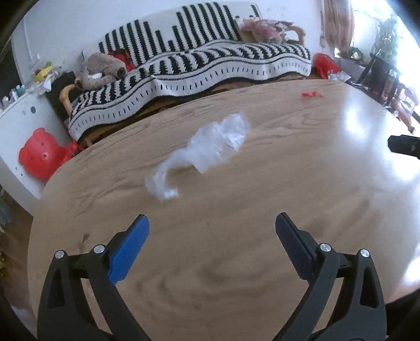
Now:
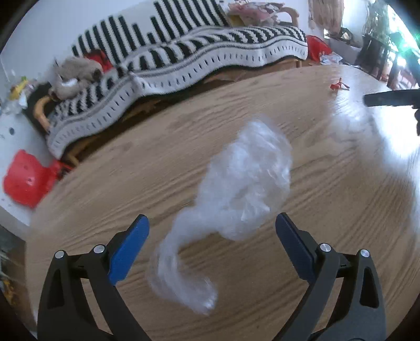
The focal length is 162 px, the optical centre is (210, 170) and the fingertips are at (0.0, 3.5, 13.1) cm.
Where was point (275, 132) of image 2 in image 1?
[251, 128]
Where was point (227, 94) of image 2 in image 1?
[220, 98]
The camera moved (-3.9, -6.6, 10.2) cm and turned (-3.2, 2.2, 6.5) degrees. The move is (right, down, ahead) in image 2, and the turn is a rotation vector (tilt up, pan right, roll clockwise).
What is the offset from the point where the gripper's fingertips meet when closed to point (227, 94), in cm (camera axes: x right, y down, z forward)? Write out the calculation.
Same point in image 1: (220, 98)
Lens distortion: small
Without the rotation = (220, 98) rotated by (3.2, -2.2, -6.5) degrees = (205, 87)
Parallax in x = 205 − 227 = -22 px
Pixels from centre = 205 − 210 = -5 px
Depth = (focal length × move right − pixels from centre × move ahead) / parallax = (162 × (-3.9) − (-5) × 10.2) / (-22) = (-631.8 − (-51)) / (-22) = -580.8 / (-22) = 26.4 cm
Right of the camera ≈ 3.1 cm
Down from the camera ≈ -13.3 cm
From the fingertips = (right, down, depth) − fingertips = (3.1, -13.3, 26.4) − (0.0, 3.5, 13.1) = (3.1, -16.8, 13.3) cm
Would closing now pinch that exact spot? no
